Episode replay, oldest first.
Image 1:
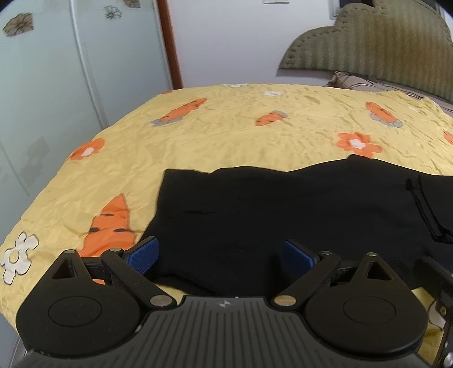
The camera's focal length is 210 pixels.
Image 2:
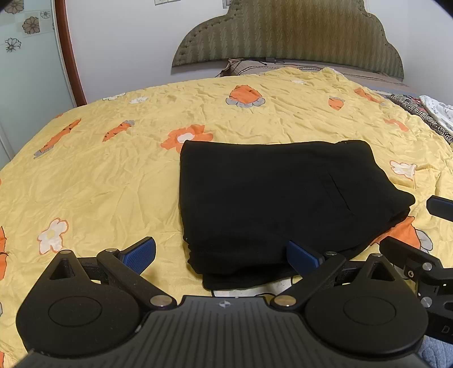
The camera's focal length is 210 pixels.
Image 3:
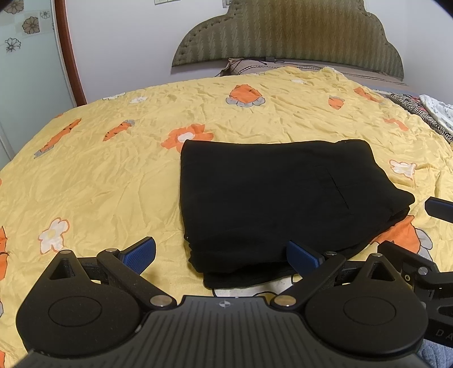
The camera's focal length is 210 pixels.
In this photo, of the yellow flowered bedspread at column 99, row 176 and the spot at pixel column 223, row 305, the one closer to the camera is the spot at pixel column 223, row 305.
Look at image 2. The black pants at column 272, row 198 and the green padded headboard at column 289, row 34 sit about 1519 millimeters from each other.
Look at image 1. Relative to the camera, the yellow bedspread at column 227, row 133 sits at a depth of 418 millimeters.
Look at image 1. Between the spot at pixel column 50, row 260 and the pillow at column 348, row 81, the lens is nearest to the spot at pixel column 50, row 260.
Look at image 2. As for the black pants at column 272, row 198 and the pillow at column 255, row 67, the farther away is the pillow.
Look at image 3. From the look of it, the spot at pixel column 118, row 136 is 427 millimeters from the camera.
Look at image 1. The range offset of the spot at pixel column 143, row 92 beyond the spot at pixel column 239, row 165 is 813 millimeters.
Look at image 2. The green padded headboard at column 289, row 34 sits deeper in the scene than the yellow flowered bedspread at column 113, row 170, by 828 millimeters.
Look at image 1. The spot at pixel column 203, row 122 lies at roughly 482 millimeters from the camera.
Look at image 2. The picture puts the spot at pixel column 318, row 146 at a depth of 315 millimeters.
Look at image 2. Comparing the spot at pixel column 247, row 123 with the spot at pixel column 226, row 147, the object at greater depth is the spot at pixel column 247, row 123.
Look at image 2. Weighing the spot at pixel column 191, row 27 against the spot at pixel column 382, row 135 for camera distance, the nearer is the spot at pixel column 382, row 135.
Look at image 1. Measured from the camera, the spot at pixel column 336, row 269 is 83 millimeters away.
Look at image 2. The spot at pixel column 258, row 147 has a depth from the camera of 329 millimeters.
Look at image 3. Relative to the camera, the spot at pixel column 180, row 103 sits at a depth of 543 millimeters.
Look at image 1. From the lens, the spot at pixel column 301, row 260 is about 109 millimeters away.
